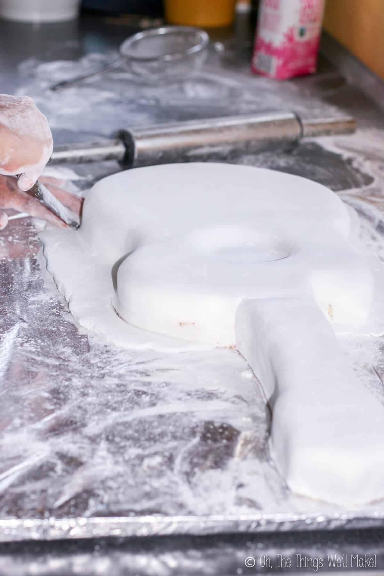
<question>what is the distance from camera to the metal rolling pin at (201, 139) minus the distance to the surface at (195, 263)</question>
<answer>roughly 269 mm</answer>
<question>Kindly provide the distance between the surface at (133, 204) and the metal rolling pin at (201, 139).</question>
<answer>roughly 237 mm</answer>
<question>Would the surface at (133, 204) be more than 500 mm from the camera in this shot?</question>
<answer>yes</answer>
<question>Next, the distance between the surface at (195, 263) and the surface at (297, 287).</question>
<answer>roughly 94 mm</answer>
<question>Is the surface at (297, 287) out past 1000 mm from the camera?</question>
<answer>no</answer>
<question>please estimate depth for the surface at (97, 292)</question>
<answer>roughly 899 mm</answer>
